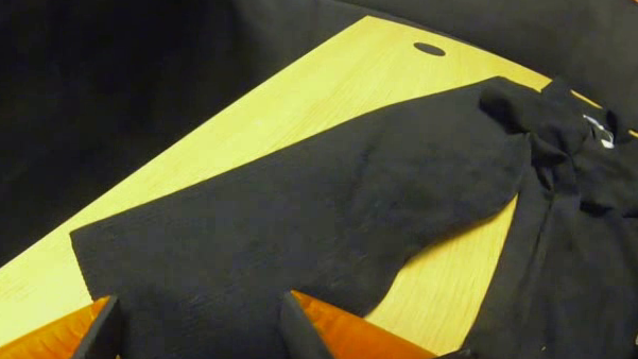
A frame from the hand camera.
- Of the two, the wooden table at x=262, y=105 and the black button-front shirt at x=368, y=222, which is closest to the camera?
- Pretty sure it's the black button-front shirt.
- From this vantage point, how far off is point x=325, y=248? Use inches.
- I'd say 6.8 in.
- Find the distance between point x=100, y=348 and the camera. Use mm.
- The camera is 88 mm from point x=100, y=348.
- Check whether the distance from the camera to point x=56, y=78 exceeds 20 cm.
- Yep.
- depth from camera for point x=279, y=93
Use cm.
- 28.9 cm or so.
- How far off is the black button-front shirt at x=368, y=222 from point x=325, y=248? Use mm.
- ~32 mm
